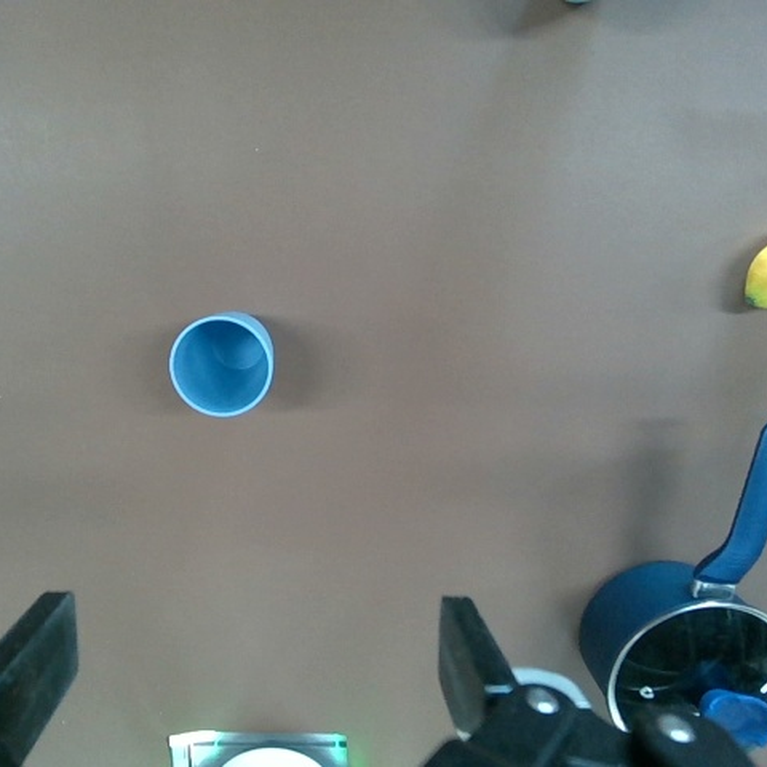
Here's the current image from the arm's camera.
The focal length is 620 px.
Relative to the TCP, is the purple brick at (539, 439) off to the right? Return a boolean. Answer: I don't see the purple brick anywhere in the frame.
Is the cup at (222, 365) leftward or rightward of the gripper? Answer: left
